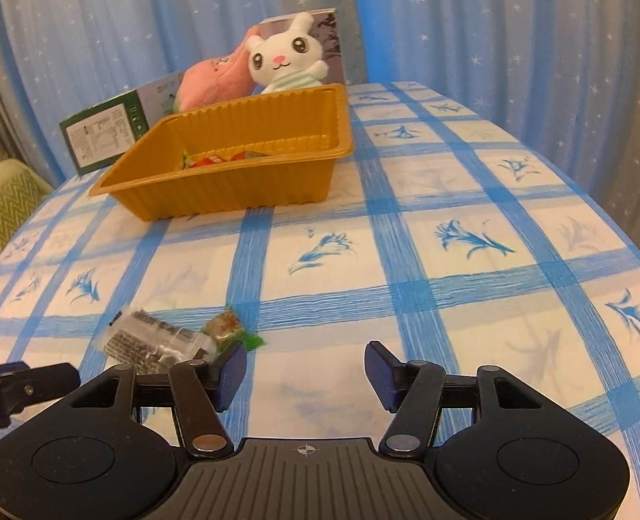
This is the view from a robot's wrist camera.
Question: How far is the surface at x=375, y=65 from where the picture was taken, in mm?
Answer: I'd estimate 715 mm.

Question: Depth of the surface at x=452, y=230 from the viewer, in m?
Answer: Approximately 0.262 m.

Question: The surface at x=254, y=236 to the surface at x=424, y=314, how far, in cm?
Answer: About 16.4 cm apart.

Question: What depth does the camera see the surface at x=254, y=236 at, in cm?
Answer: The camera is 29.2 cm from the surface at x=254, y=236.

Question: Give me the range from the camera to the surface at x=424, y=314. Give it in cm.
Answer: Somewhere near 20.3 cm.

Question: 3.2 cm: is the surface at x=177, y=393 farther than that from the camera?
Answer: Yes.

